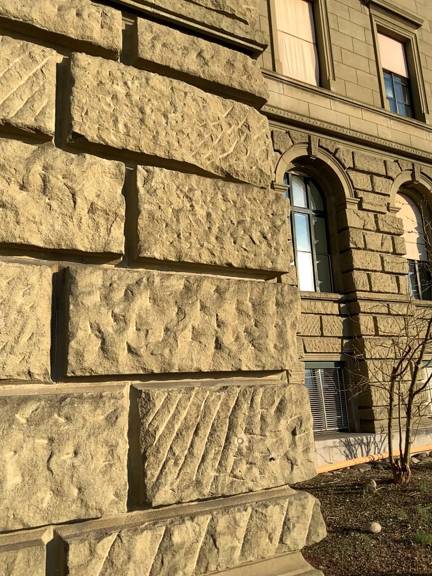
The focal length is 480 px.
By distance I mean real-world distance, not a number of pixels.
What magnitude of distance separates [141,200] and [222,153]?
59 centimetres

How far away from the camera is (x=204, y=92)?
253cm

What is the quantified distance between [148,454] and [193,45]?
2.05 meters

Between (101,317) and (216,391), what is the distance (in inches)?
24.1

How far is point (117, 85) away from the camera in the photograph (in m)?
2.22

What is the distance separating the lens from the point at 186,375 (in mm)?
2121

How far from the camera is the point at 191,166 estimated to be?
2.37 metres

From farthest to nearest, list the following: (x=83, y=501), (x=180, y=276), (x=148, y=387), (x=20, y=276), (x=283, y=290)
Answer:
1. (x=283, y=290)
2. (x=180, y=276)
3. (x=148, y=387)
4. (x=20, y=276)
5. (x=83, y=501)

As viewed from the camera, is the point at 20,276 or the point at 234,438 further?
the point at 234,438

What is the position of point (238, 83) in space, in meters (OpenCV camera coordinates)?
(0.13, -1.10, 2.65)

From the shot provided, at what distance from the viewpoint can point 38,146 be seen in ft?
6.51

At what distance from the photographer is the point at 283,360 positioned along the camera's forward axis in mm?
2289

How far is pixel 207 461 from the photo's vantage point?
200 cm

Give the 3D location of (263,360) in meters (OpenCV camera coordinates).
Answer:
(0.23, 0.37, 2.25)

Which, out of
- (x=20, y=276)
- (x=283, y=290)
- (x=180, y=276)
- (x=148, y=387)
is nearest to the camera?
(x=20, y=276)

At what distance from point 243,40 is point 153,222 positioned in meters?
1.32

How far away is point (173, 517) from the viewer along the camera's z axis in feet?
6.22

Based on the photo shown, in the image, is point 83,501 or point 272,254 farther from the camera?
point 272,254

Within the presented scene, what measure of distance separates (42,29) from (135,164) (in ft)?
2.30

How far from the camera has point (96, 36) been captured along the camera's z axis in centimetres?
224

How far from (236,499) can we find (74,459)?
0.74 m

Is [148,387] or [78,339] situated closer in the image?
[78,339]

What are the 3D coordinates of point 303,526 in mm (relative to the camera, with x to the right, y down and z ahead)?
(403, 1111, 2172)
